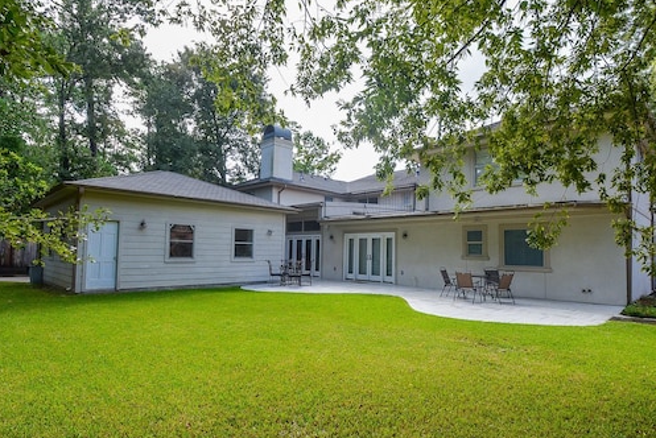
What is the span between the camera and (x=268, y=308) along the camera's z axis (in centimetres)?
925

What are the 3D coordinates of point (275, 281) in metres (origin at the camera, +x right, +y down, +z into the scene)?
(-2.15, 2.59, 15.86)

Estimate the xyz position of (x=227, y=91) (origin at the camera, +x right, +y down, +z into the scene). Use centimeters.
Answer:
(-118, -151, 457)

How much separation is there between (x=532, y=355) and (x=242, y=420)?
422cm

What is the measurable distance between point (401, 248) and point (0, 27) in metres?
14.5

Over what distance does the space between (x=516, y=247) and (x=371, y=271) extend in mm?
6270

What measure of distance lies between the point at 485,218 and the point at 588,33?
353 inches

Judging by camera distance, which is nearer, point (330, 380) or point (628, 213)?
point (330, 380)

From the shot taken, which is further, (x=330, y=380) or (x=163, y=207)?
(x=163, y=207)

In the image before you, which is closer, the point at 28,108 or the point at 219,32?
the point at 219,32

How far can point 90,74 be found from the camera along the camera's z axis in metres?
20.8

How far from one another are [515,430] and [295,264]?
1237cm

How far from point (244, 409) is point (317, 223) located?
49.9 feet

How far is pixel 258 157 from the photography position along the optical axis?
2967cm

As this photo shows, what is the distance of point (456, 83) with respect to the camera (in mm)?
4298

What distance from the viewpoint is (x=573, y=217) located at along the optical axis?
10.8 m

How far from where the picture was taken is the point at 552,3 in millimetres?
4325

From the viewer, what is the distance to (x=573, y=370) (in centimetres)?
474

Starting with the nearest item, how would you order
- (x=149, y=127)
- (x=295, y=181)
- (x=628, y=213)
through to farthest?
(x=628, y=213), (x=295, y=181), (x=149, y=127)

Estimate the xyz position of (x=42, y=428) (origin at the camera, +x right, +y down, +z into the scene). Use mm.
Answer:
(-2316, 1705, 3189)

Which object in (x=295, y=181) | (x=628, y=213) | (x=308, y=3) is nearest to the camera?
(x=308, y=3)

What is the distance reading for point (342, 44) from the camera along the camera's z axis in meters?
4.65

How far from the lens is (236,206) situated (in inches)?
572
